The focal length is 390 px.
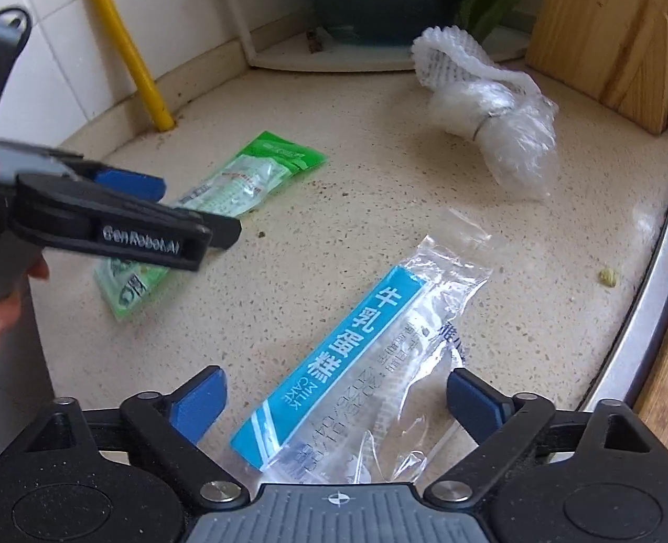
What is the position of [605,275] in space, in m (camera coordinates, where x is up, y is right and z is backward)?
(-0.001, 0.142, -0.174)

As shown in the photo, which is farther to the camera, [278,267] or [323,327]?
[278,267]

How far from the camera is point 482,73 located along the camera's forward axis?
0.23 m

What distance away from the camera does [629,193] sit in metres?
0.21

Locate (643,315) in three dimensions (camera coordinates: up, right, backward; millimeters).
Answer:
(-20, 153, -152)

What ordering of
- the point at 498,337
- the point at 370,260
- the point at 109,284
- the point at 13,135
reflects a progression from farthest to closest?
1. the point at 13,135
2. the point at 109,284
3. the point at 370,260
4. the point at 498,337

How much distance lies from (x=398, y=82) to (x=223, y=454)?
324 mm

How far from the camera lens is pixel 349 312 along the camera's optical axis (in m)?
0.17

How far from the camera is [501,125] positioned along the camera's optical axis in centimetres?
20.3

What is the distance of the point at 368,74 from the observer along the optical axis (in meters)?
0.35

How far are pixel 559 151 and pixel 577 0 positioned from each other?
0.15 metres

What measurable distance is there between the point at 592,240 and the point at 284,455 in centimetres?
19.6

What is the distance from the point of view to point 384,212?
22.8cm

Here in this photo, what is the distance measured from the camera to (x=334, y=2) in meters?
0.33

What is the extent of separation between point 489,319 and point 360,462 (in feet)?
0.29

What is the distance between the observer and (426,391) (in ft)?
0.51

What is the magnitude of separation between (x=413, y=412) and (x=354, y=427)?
0.080 feet

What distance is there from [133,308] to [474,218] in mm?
206

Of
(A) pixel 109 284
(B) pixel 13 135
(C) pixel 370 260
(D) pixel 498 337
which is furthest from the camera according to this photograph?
(B) pixel 13 135

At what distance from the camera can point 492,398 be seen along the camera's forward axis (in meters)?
0.10

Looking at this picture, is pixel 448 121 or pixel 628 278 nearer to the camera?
pixel 628 278

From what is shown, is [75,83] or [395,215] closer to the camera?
[395,215]

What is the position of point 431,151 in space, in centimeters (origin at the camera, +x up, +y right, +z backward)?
(8.2, 6.6, -25.8)
